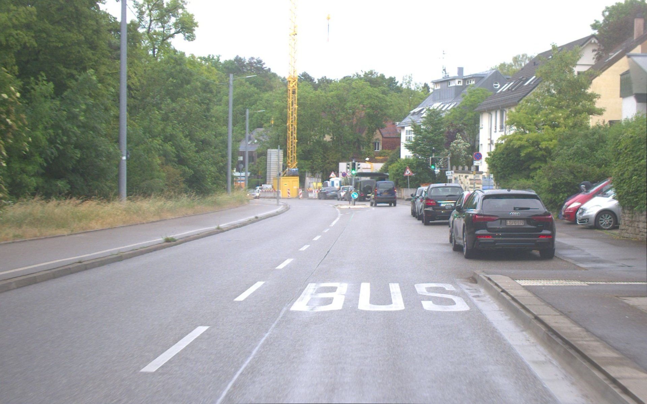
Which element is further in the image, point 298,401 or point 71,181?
point 71,181

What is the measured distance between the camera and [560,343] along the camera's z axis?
34.0 ft

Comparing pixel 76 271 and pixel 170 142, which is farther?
pixel 170 142

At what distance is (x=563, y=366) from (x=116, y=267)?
13.0 m

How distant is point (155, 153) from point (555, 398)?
44.5m

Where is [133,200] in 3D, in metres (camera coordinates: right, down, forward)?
(-7.03, 0.11, 43.12)

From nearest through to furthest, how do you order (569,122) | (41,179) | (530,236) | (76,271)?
1. (76,271)
2. (530,236)
3. (41,179)
4. (569,122)

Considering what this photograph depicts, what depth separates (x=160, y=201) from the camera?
52.1m

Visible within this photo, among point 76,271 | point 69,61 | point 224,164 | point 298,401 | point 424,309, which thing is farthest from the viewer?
point 224,164

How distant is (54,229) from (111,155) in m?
11.2

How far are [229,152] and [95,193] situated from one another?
36.5 meters

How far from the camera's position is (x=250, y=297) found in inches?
622

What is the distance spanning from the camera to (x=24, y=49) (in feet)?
119

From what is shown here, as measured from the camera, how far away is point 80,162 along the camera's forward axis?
4142 cm

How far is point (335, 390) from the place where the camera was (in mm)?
8492

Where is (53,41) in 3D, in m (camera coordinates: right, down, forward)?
(-9.78, -5.67, 42.12)

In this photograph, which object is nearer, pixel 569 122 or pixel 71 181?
pixel 71 181

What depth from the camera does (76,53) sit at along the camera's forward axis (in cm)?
4316

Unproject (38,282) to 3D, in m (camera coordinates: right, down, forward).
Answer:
(-4.26, 1.27, 17.41)

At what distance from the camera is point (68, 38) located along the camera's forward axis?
42.5 metres

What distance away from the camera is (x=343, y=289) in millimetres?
17344

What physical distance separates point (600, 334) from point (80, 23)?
1417 inches

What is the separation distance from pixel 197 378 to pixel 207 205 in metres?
48.2
